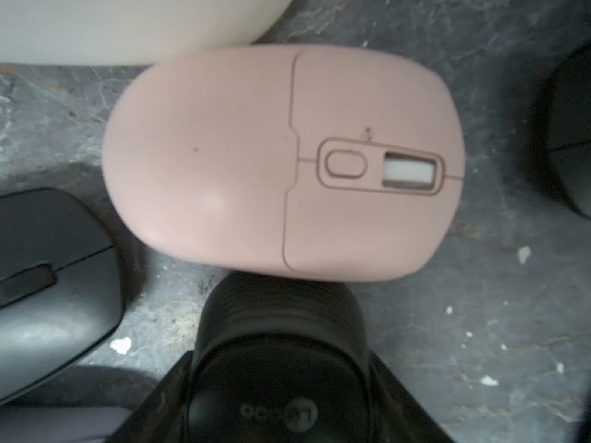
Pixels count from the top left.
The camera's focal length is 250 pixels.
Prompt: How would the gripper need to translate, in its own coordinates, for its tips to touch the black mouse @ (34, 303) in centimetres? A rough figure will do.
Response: 7 centimetres to the left, 3 centimetres up, 1 centimetre back

